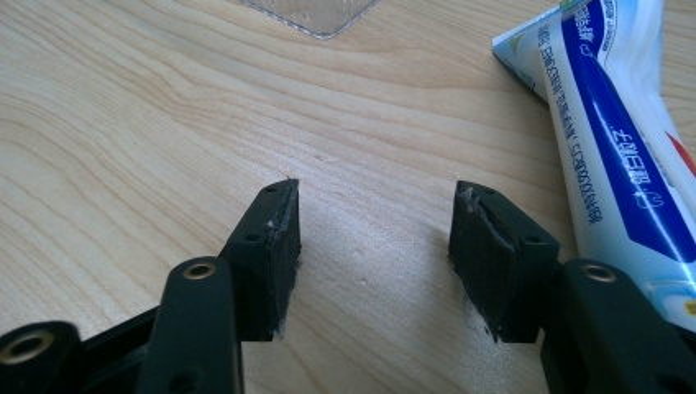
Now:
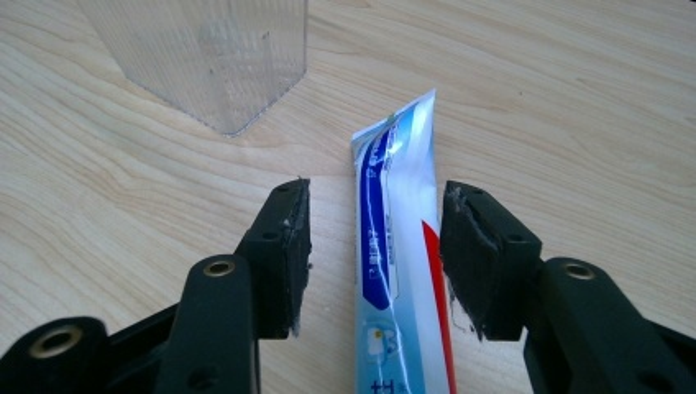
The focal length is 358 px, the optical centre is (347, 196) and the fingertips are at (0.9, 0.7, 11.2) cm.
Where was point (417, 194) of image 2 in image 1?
[645, 97]
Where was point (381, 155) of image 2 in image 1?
[597, 27]
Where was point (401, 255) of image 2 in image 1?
[671, 174]
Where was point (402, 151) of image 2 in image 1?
[628, 25]
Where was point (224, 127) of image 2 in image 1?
[314, 27]
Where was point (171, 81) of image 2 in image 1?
out of view
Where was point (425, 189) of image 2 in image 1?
[651, 92]
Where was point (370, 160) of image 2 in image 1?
[580, 33]
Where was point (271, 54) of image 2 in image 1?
out of view
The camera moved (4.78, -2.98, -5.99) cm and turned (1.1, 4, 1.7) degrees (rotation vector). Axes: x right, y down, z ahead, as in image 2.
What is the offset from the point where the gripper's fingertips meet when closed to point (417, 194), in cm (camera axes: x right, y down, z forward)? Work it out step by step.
Match in image 1: (645, 97)
Lens distortion: small
With the camera's turn undone = (645, 97) rotated by (-1.1, -4, -1.7) degrees = (601, 101)
Shift in x = 601 − 417 = 184 px
Pixels from centre = 601 − 347 = 254 px
Depth = (focal length × move right − pixels from centre × move ahead) / shift = (358 × 4.78 − 254 × (-5.99)) / 184 = (1711.24 − (-1521.46)) / 184 = 3232.7 / 184 = 17.6 cm
Right of the camera = (x − centre x) × depth / focal length = (417 − 347) × 17.6 / 358 = 3.4 cm
Down from the camera = (y − centre y) × depth / focal length = (194 − 196) × 17.6 / 358 = -0.1 cm
Offset = (right, down, depth) − fingertips = (3.4, -0.1, 17.6) − (0.9, 0.7, 11.2) = (2.5, -0.8, 6.4) cm
If I closed now, would that point be between the fingertips? no
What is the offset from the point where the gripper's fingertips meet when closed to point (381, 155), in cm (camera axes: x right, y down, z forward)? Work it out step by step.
Match in image 1: (597, 27)
Lens distortion: small
With the camera's turn undone = (597, 27) rotated by (-1.1, -4, -1.7) degrees = (555, 36)
Shift in x = 555 − 381 = 174 px
Pixels from centre = 555 − 347 = 208 px
Depth = (focal length × move right − pixels from centre × move ahead) / shift = (358 × 4.78 − 208 × (-5.99)) / 174 = (1711.24 − (-1245.92)) / 174 = 2957.16 / 174 = 17.0 cm
Right of the camera = (x − centre x) × depth / focal length = (381 − 347) × 17.0 / 358 = 1.6 cm
Down from the camera = (y − centre y) × depth / focal length = (155 − 196) × 17.0 / 358 = -1.9 cm
Offset = (right, down, depth) − fingertips = (1.6, -1.9, 17.0) − (0.9, 0.7, 11.2) = (0.7, -2.6, 5.8) cm
If I closed now, would that point be between the fingertips? no
